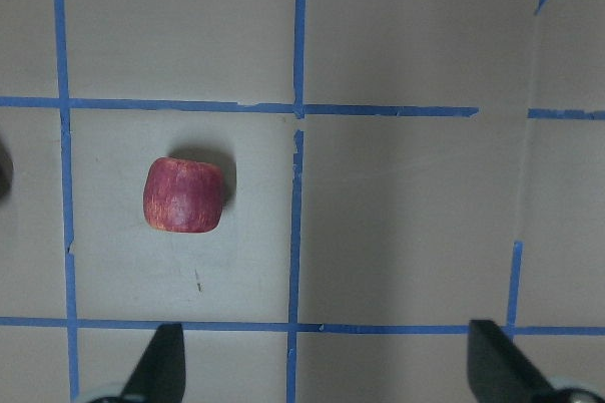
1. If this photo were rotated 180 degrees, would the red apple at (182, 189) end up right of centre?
Yes.
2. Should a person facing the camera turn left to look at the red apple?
No.
